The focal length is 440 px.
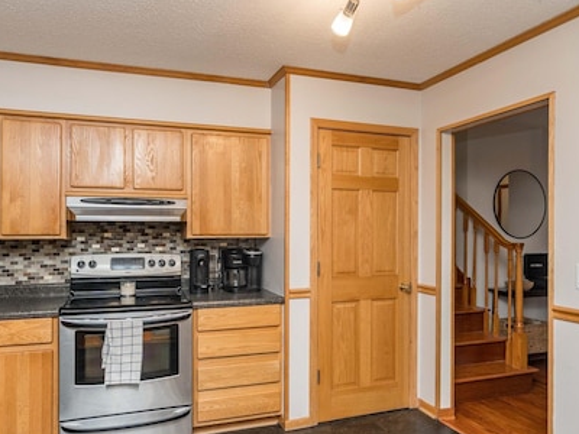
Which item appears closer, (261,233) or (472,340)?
(261,233)

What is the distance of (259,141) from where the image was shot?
133 inches

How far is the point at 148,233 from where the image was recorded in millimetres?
3315

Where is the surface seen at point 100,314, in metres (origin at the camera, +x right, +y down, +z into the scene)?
(-1.13, 0.59, 2.60)

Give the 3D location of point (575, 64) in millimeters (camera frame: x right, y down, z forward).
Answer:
(1440, -769, 2320)

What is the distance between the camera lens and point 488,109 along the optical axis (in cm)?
287

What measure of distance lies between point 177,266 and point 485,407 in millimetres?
2593

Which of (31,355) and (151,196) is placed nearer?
(31,355)

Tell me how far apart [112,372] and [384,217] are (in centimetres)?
215

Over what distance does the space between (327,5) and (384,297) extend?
2066mm

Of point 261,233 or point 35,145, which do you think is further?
point 261,233

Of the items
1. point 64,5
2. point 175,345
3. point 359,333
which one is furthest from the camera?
point 359,333

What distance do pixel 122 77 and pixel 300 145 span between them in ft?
4.43

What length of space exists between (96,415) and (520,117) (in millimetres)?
4361

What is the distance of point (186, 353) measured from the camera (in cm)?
279

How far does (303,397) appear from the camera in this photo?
3.08m

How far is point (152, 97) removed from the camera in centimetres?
320

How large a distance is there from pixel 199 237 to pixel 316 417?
1534 millimetres

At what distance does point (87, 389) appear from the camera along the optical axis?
257cm

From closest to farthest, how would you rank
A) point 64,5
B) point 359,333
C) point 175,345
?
point 64,5 < point 175,345 < point 359,333

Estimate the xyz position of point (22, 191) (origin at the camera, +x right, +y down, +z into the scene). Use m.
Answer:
(-1.72, -0.16, 2.80)

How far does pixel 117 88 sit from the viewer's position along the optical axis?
3.12m

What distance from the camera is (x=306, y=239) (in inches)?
123
